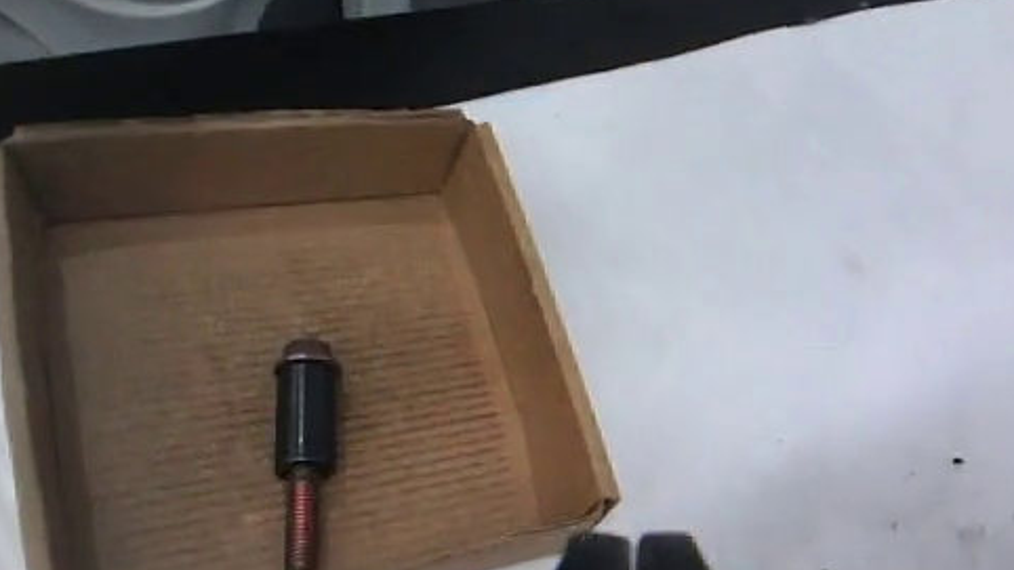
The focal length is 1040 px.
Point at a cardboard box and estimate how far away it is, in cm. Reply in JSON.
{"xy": [167, 249], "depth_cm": 35.2}
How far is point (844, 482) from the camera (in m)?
0.392
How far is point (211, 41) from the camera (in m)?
0.419
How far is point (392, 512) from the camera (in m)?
0.329
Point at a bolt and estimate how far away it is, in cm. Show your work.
Pixel: (308, 373)
Edges: (276, 457), (337, 457)
Apparent span = 337 - 276 = 61 px
Actual span: about 1.8 cm
Depth = focal length * actual span / apparent span = 1040 * 1.8 / 61 = 30.7 cm
